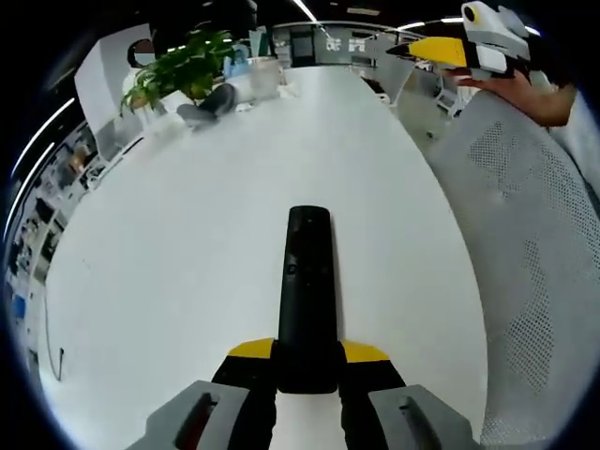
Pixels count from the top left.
I'd like to know how much farther the spot at pixel column 426, row 165 is than the spot at pixel column 459, row 239 from where the camera is. (Unit: mm) -> Approximately 70 mm.
Please determine how far apart the spot at pixel column 163, row 294 and the spot at pixel column 206, row 268 are. (Unit: mm) -> Approximately 58 mm.
For the log: distance between the spot at pixel column 409, row 152 and the spot at pixel column 426, row 165, in mm? -> Approximately 37 mm.
